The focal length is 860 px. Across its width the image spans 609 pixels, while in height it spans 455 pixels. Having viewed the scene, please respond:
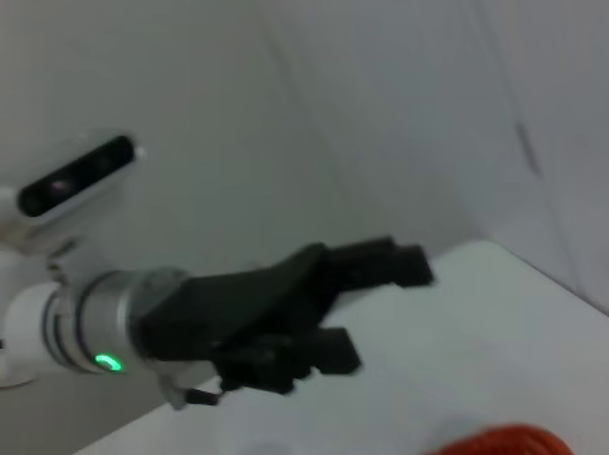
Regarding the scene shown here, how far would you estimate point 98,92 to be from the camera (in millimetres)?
1052

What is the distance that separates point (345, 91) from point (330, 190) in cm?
26.1

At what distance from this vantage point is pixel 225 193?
1.146 m

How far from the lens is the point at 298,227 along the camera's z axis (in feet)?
3.929

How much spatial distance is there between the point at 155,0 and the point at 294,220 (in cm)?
34.4

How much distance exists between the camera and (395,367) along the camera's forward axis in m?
0.723

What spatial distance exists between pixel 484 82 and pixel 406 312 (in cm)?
23.8

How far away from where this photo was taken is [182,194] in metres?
1.127

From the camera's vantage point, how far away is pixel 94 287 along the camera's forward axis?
0.489 meters

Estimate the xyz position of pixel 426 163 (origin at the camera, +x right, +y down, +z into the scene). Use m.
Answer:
(0.121, -0.063, 0.848)

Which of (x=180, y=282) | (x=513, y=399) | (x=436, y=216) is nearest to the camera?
(x=180, y=282)

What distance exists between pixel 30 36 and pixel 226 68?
9.23 inches

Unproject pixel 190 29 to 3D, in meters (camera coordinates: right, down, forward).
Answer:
(-0.139, -0.245, 1.065)

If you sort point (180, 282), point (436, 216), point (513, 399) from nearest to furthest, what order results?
1. point (180, 282)
2. point (513, 399)
3. point (436, 216)

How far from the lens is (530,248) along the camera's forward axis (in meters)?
0.732

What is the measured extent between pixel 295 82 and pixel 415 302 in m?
0.423

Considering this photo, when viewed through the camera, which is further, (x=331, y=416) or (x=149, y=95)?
(x=149, y=95)

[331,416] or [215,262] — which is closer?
[331,416]

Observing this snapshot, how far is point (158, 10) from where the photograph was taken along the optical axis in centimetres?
104.5

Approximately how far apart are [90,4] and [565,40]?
0.656 metres

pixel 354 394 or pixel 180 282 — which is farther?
pixel 354 394

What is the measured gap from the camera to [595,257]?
638 mm

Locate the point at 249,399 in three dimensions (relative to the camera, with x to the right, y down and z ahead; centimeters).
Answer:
(-5.0, 15.5, 77.4)
